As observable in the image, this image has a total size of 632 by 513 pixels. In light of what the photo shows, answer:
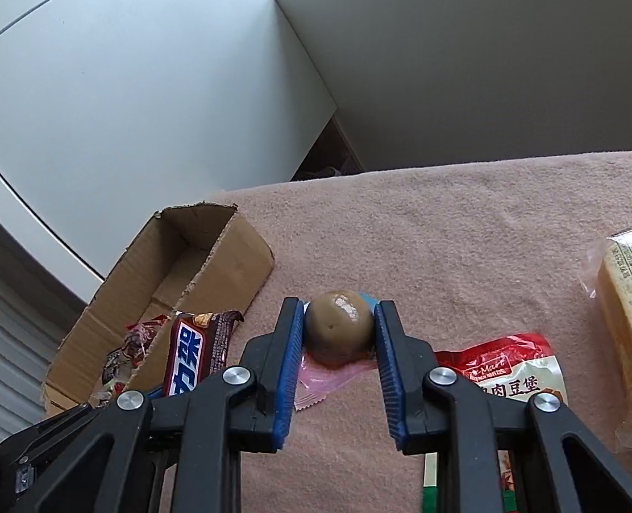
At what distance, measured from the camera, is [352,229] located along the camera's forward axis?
28.8cm

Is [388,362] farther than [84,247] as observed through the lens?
No

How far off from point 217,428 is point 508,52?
0.696 meters

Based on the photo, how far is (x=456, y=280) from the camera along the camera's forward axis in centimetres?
21.0

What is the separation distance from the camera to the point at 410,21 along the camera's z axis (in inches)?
20.94

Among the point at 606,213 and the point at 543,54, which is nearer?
the point at 606,213

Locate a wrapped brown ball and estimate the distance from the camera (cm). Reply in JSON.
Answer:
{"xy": [339, 328], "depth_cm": 11.0}

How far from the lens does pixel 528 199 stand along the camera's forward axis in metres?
0.215

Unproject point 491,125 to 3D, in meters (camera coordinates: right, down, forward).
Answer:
(0.370, -0.269, 0.633)

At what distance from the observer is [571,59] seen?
0.435m

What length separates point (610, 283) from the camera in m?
0.126

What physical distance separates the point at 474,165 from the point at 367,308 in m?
0.205

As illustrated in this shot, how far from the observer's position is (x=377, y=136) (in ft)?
2.615

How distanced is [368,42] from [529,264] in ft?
1.983

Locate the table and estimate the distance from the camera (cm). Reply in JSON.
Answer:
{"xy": [447, 247], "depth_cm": 22.9}

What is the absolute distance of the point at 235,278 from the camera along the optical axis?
0.273m

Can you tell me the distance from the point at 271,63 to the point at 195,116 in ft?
0.729

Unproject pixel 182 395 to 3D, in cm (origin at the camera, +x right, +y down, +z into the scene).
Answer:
(-3.3, 3.5, 7.9)

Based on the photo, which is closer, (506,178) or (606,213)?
(606,213)
